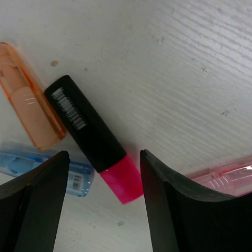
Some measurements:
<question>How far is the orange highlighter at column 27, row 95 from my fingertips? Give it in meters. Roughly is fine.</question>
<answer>0.07 m</answer>
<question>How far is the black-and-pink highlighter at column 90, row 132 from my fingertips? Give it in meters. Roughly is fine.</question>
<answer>0.02 m</answer>
